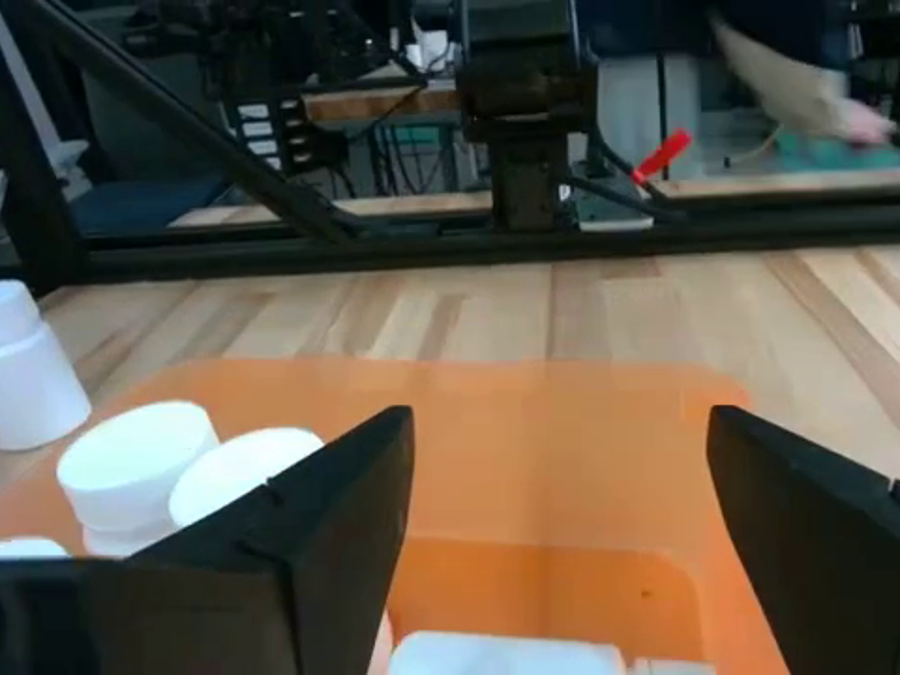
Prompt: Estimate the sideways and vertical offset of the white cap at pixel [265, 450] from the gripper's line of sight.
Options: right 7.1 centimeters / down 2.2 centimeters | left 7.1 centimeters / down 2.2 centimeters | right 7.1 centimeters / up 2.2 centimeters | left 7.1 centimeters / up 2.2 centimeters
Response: left 7.1 centimeters / down 2.2 centimeters

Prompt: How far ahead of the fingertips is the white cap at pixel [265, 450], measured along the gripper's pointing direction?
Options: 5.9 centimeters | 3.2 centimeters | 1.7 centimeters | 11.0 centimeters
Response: 3.2 centimeters

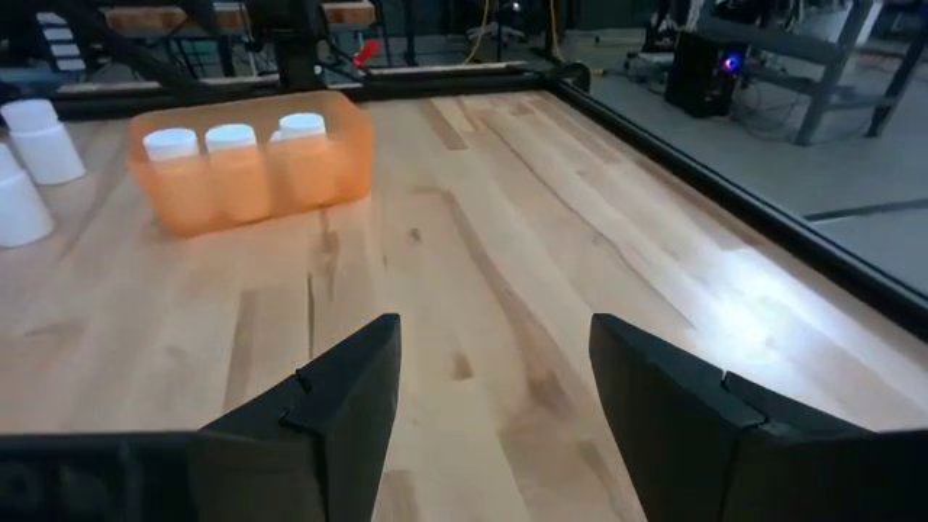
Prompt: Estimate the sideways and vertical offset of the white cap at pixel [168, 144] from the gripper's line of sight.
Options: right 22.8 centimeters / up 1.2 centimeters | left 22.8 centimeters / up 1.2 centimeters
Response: left 22.8 centimeters / up 1.2 centimeters

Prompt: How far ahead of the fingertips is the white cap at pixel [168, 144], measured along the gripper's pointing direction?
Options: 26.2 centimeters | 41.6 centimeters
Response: 26.2 centimeters

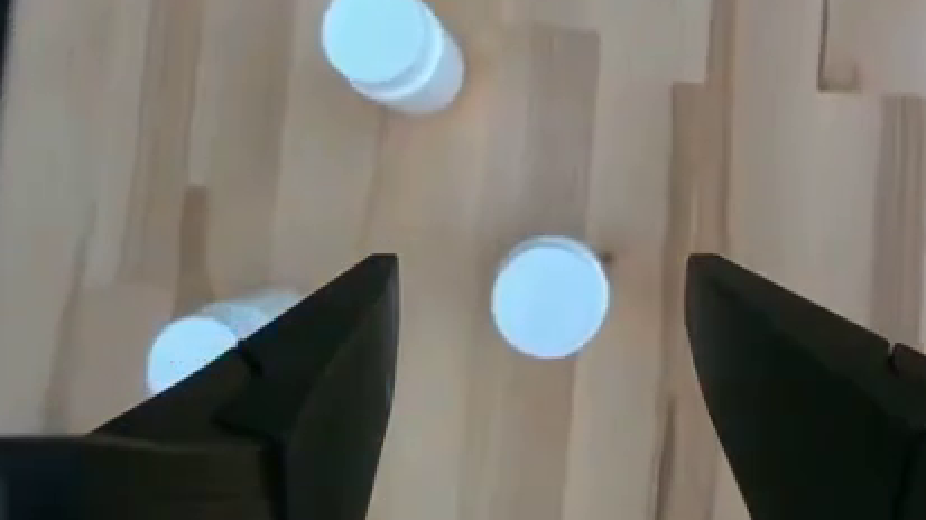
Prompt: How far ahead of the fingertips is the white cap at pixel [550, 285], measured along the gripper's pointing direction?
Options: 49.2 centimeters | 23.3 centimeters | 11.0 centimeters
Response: 11.0 centimeters

